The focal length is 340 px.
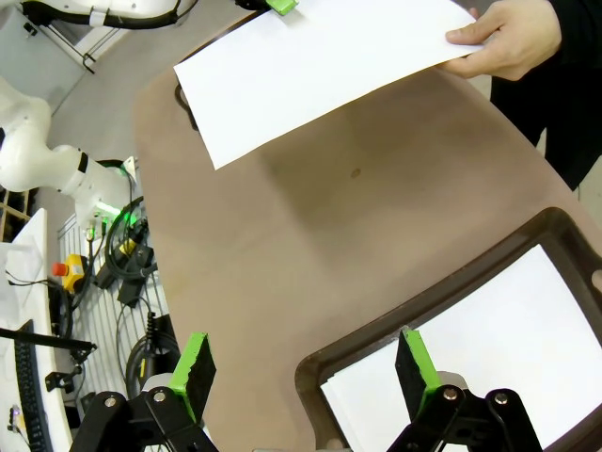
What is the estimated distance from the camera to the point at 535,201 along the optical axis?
0.365 meters

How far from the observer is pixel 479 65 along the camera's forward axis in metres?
0.250

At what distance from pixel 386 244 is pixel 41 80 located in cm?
462.1

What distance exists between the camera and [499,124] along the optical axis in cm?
41.6

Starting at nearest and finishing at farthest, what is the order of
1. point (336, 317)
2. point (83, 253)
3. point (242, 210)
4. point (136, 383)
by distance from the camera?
point (336, 317), point (242, 210), point (136, 383), point (83, 253)

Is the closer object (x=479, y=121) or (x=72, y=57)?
(x=479, y=121)

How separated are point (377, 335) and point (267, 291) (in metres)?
0.162

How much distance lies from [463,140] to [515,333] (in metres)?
0.268

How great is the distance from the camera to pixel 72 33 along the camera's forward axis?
9.503 feet

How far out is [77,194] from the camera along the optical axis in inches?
28.00

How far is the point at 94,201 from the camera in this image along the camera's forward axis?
748mm

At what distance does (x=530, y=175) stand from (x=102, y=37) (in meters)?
4.601

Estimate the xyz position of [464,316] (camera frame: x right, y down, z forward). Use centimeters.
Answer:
(18.4, 9.1, 35.1)

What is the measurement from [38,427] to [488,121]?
121.5 cm

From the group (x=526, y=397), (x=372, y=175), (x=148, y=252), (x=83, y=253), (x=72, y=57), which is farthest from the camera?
(x=72, y=57)

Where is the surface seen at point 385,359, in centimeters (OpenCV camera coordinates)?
(9.5, 14.1, 36.7)

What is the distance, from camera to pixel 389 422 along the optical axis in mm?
339

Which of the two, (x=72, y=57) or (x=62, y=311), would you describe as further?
(x=72, y=57)

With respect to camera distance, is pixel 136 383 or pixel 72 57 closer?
pixel 136 383

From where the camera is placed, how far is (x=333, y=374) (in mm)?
381

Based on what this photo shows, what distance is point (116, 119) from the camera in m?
2.453

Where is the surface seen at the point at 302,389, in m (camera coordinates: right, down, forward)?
(-0.001, 0.177, 0.368)

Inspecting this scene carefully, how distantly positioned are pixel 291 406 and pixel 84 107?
3725 millimetres
